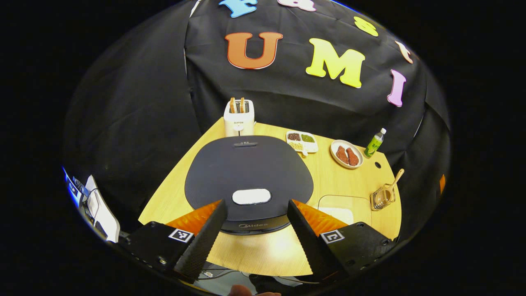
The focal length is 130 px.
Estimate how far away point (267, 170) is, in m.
0.210
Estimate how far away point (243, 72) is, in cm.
61.9
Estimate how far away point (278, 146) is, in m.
0.263
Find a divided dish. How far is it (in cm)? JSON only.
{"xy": [302, 140], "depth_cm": 62.5}
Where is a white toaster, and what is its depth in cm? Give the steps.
Location: (238, 119)
Opposite edges: (223, 118), (254, 117)
Span in the image = √((254 - 223)² + (118 - 117)²) = 31 px
Actual span ≈ 11.1 cm
Depth = focal length × actual span / span in the image = 130 × 11.1 / 31 = 46.5 cm
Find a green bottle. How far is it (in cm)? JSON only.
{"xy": [374, 143], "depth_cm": 50.9}
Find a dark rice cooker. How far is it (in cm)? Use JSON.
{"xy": [248, 176], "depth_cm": 19.7}
